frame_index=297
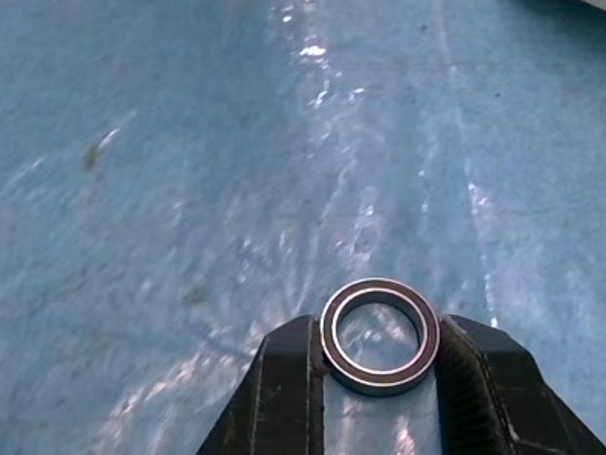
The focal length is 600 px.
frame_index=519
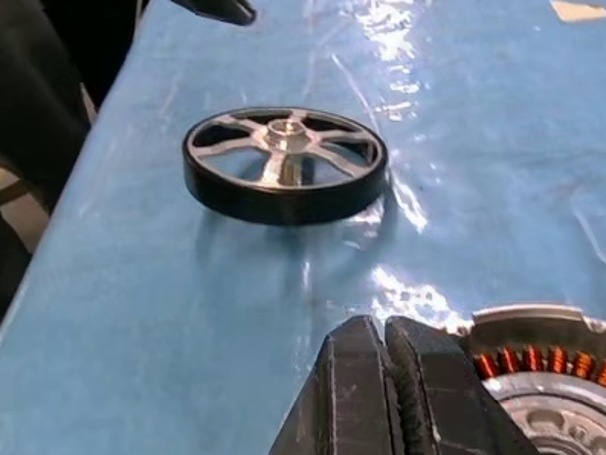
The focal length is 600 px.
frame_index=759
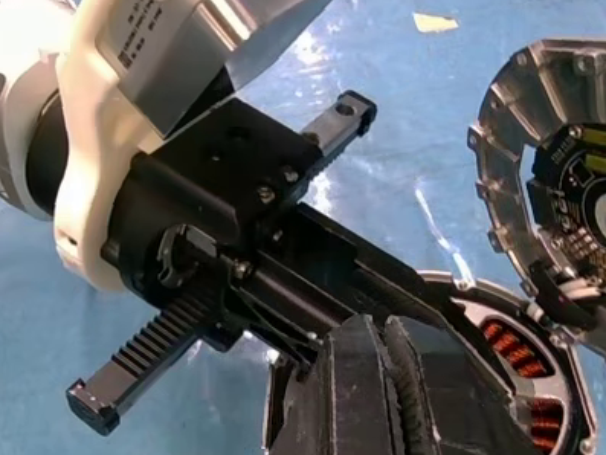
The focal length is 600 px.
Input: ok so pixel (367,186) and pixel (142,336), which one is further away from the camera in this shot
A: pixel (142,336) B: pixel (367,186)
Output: B
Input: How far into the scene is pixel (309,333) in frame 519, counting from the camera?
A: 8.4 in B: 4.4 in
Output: A
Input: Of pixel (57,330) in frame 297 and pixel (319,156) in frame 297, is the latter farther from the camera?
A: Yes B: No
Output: A
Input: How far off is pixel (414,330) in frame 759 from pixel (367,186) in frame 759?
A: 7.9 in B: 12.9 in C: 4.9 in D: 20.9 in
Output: A
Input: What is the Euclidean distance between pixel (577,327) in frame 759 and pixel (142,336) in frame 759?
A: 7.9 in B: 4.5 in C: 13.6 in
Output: B
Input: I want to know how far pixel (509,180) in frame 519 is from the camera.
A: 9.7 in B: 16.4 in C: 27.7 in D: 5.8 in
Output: A
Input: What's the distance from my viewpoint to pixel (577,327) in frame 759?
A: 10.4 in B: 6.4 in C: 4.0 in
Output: B
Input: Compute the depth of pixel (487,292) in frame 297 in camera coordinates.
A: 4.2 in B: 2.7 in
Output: A
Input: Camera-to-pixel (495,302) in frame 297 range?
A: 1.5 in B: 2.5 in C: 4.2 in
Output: C
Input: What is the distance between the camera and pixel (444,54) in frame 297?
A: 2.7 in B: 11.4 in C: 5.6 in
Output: C
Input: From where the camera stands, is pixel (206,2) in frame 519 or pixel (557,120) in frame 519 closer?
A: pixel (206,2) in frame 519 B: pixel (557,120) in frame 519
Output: A
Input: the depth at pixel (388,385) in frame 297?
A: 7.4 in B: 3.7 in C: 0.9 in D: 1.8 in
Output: B
